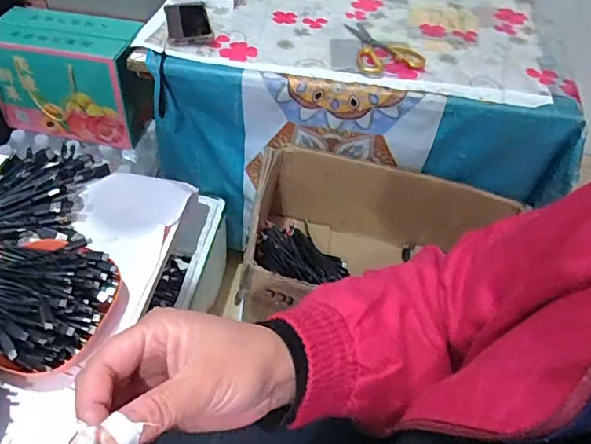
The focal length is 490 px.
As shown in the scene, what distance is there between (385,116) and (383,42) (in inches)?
6.50

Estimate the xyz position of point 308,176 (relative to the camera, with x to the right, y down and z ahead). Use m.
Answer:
(0.021, -0.085, 0.883)

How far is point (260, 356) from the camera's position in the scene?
0.955 feet

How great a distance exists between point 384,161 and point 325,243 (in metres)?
0.216

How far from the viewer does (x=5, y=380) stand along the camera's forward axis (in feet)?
1.403

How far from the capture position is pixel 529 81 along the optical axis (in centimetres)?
81.3

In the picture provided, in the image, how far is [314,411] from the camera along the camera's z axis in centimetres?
33.5

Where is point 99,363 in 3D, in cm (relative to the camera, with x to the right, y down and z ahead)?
(-10.6, 7.5, 25.8)

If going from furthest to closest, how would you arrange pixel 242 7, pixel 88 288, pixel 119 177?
1. pixel 242 7
2. pixel 119 177
3. pixel 88 288

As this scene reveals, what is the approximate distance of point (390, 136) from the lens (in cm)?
82.4

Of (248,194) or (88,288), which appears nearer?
(88,288)

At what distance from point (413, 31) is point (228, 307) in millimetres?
710

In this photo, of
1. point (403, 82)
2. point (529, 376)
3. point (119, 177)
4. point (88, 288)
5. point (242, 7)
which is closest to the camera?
point (529, 376)

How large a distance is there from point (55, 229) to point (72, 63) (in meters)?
0.528

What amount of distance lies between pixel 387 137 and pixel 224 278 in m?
0.510

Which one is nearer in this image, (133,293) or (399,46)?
(133,293)

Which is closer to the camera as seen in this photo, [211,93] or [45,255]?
[45,255]

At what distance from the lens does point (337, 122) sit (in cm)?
81.1

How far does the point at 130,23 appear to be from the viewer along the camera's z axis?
98.7cm

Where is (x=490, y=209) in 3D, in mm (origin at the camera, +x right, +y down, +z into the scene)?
(330, -26, 883)

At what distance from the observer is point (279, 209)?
95.0 centimetres

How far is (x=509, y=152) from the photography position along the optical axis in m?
0.817

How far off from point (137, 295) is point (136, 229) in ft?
0.315
